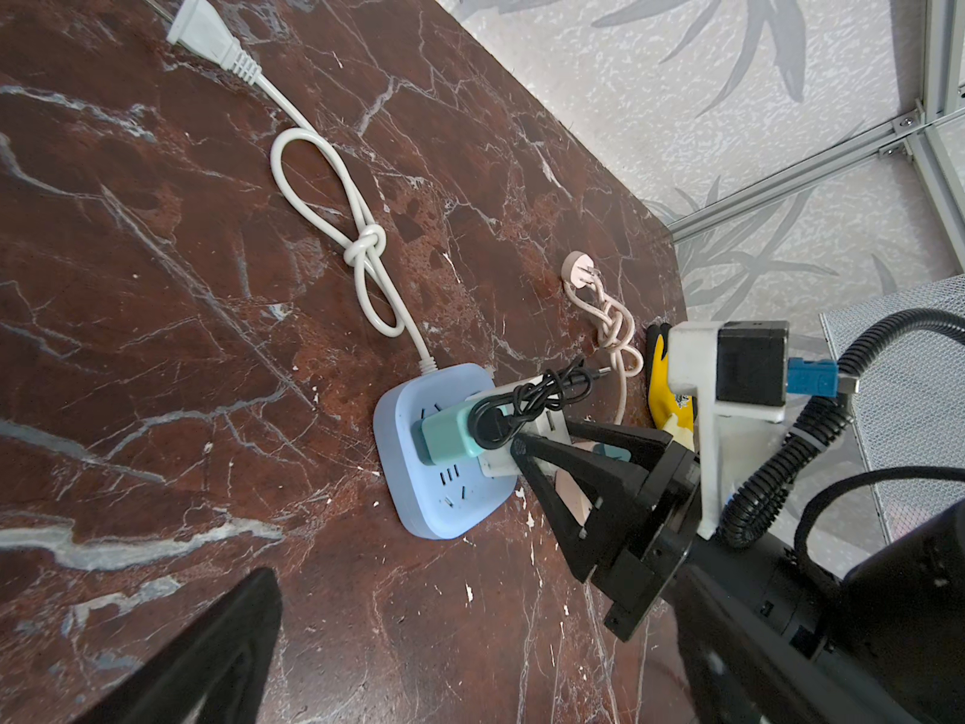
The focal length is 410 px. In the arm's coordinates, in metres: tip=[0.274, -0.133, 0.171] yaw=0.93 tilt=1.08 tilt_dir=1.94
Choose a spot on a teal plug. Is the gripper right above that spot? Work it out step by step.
Teal plug: at (442, 439)
Where the gripper would land: (249, 559)
Error right in the picture ≈ 0.080 m
Error up in the picture ≈ 0.058 m
Picture right, in the arm's axes = (cos(yaw), sin(yaw)) = (cos(0.93), sin(0.93)) = (0.598, 0.802)
Picture up, in the arm's axes = (-sin(yaw), cos(yaw)) = (-0.802, 0.598)
Move = error right × picture right + error up × picture up = 0.080 × (0.598, 0.802) + 0.058 × (-0.802, 0.598) = (0.001, 0.099) m
Goal = tip + move = (0.274, -0.133) + (0.001, 0.099) = (0.275, -0.034) m
Distance to move = √(0.001² + 0.099²) = 0.099 m
Lined up (within 0.02 m)? 0.099 ≥ 0.02, so no
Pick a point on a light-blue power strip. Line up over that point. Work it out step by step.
Light-blue power strip: at (433, 501)
Where the gripper would land: (249, 559)
Error right in the picture ≈ 0.092 m
Error up in the picture ≈ 0.027 m
Picture right, in the arm's axes = (cos(yaw), sin(yaw)) = (cos(0.93), sin(0.93)) = (0.598, 0.802)
Picture up, in the arm's axes = (-sin(yaw), cos(yaw)) = (-0.802, 0.598)
Move = error right × picture right + error up × picture up = 0.092 × (0.598, 0.802) + 0.027 × (-0.802, 0.598) = (0.033, 0.090) m
Goal = tip + move = (0.274, -0.133) + (0.033, 0.090) = (0.307, -0.043) m
Distance to move = √(0.033² + 0.090²) = 0.096 m
Lined up to begin with (within 0.02 m)? 0.096 ≥ 0.02, so no
